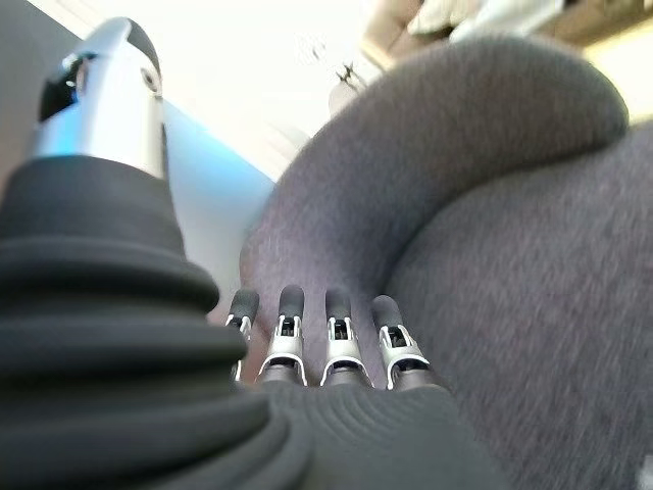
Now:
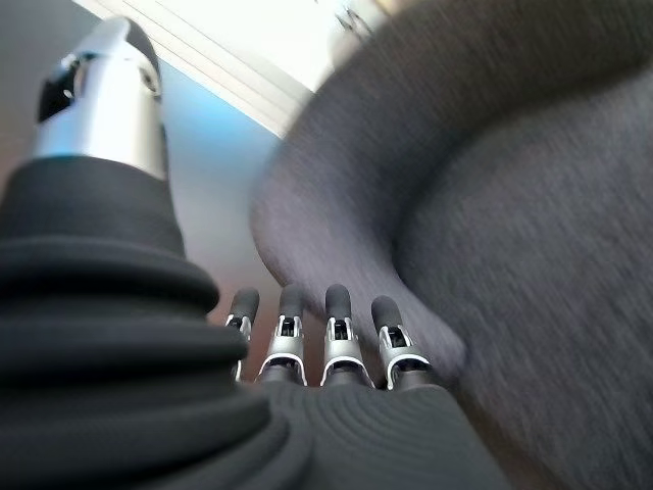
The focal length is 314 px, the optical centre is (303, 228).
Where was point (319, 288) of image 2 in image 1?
hidden
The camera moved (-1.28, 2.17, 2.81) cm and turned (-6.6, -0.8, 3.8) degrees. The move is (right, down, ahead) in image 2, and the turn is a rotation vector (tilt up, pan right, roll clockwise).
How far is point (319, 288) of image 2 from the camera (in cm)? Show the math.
Match in image 1: hidden, so can't triangulate
Depth by eye ≈ 49.9 cm
